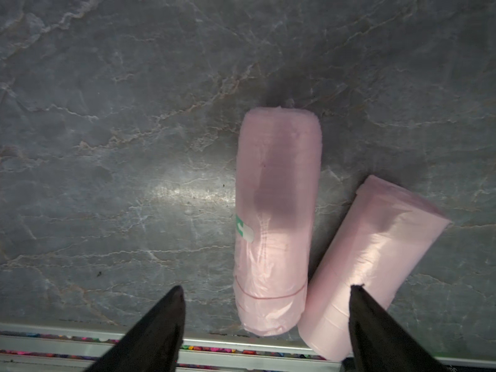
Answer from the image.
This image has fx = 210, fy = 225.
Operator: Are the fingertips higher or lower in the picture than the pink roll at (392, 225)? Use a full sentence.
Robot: The fingertips are lower in the picture.
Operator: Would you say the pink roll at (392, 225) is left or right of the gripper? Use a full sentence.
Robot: For alignment with the pink roll at (392, 225), the direction of travel is right.
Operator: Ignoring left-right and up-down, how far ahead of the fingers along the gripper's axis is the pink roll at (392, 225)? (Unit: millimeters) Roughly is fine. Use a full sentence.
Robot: In the gripper's forward direction, the gap from the tips to the pink roll at (392, 225) measures 34 mm.
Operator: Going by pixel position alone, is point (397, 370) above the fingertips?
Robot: No.
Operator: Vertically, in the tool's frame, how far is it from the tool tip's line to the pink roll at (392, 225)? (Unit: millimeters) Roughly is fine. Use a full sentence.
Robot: To line the gripper up with the pink roll at (392, 225) in its own frame, it must move 14 mm up.
